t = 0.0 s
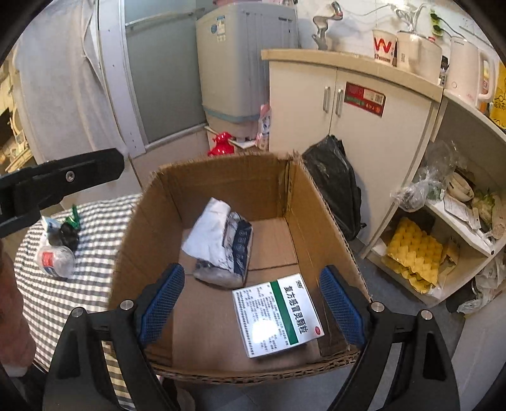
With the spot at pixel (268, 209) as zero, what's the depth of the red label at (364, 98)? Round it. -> It's 11 cm deeper.
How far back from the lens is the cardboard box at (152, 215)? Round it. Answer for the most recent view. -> Looks like 25 cm.
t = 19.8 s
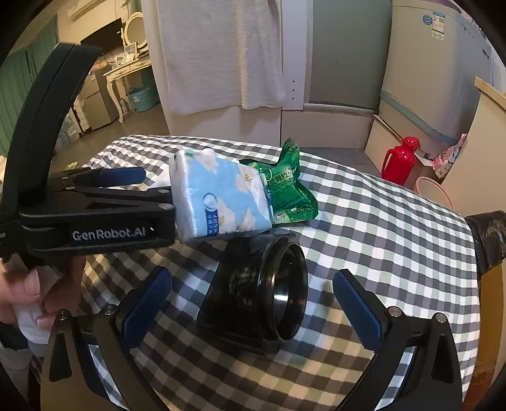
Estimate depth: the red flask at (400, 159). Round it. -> Approximately 63 cm.
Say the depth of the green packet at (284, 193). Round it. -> I'd say 16 cm.
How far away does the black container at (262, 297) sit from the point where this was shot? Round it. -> 8 cm from the camera.
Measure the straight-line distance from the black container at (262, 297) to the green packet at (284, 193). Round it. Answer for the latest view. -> 10 cm
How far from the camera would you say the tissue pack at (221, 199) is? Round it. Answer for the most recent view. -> The depth is 11 cm.
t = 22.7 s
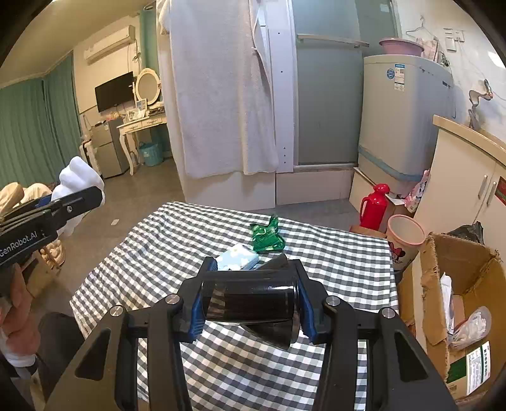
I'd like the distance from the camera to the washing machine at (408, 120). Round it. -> Roughly 62 cm from the viewpoint.
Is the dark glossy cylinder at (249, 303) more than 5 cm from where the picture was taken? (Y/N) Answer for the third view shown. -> Y
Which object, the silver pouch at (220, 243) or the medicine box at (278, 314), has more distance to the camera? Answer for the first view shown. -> I think the silver pouch.
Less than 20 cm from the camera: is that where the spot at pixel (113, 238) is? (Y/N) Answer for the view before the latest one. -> Y
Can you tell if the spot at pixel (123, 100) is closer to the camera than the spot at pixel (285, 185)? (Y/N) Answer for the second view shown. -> N
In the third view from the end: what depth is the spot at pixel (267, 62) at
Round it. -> The depth is 75 cm.
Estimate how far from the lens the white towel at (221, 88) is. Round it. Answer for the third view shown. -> I'd estimate 87 cm.
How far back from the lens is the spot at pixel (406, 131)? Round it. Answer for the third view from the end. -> It's roughly 41 cm from the lens.
